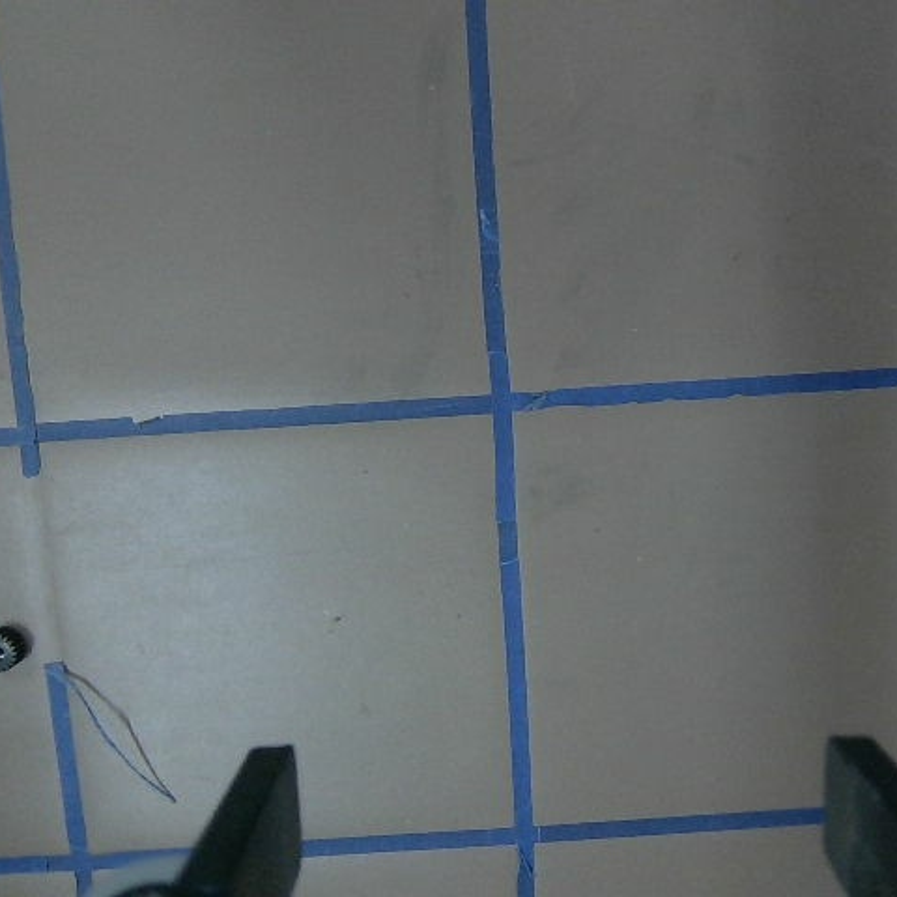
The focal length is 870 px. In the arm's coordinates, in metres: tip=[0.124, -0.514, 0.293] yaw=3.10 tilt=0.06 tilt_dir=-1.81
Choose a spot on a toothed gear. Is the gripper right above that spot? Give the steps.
Toothed gear: pixel (4, 645)
Where the gripper would land: (510, 525)
Gap right in the image: about -0.265 m
Gap up in the image: about -0.057 m
Image right, in the arm's axes = (cos(yaw), sin(yaw)) = (cos(3.10), sin(3.10)) = (-0.999, 0.042)
Image up, in the arm's axes = (-sin(yaw), cos(yaw)) = (-0.042, -0.999)
Move = gap right * image right + gap up * image up = -0.265 * (-0.999, 0.042) + (-0.057) * (-0.042, -0.999) = (0.267, 0.046) m
Goal = tip + move = (0.124, -0.514) + (0.267, 0.046) = (0.391, -0.468) m
Length of the move = sqrt(0.267^2 + 0.046^2) = 0.271 m
Lined up (within 0.02 m)? 0.271 >= 0.02, so no
